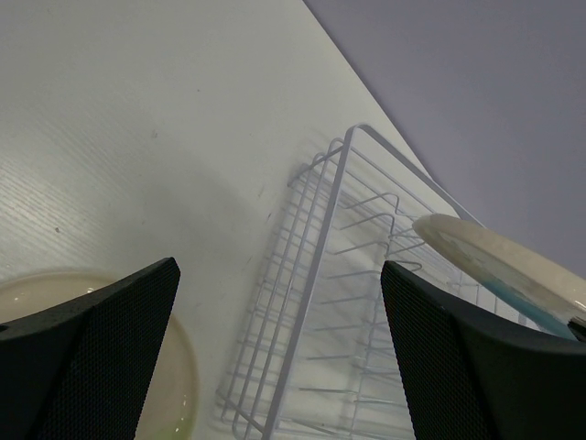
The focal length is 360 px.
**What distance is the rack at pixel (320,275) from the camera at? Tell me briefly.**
Depth: 431 mm.

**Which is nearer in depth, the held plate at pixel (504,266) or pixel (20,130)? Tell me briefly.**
The closer one is the held plate at pixel (504,266).

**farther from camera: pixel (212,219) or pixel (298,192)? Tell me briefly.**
Pixel (298,192) sits farther back.

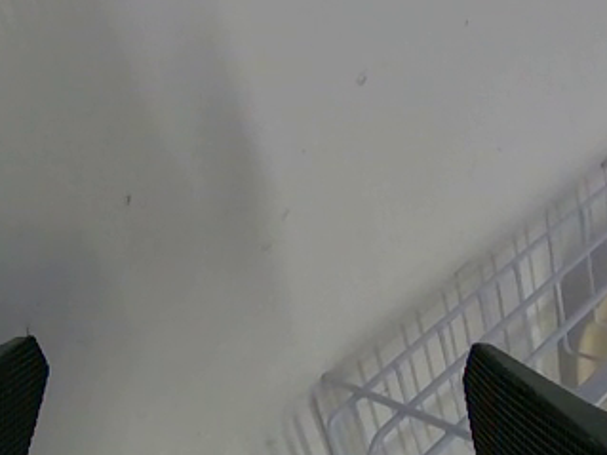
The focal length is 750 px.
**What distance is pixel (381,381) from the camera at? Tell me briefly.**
Depth: 360 mm.

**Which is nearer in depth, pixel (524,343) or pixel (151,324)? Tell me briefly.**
The closer one is pixel (151,324).

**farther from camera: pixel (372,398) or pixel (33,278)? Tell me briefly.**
Pixel (372,398) sits farther back.

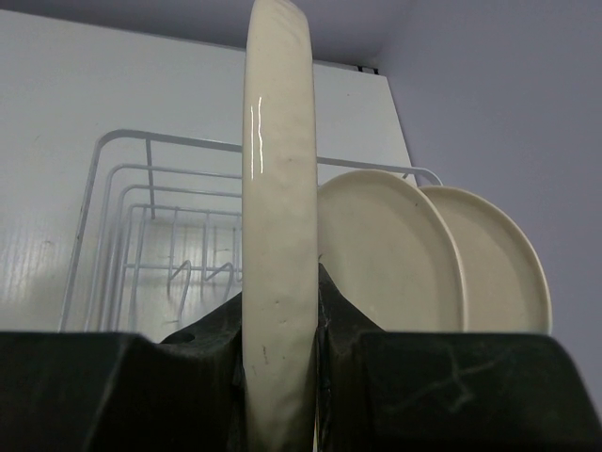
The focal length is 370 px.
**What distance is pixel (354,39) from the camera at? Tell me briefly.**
Depth: 583 mm.

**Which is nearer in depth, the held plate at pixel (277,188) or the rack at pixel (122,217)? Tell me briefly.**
The closer one is the held plate.

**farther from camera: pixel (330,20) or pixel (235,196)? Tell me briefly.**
Pixel (330,20) sits farther back.

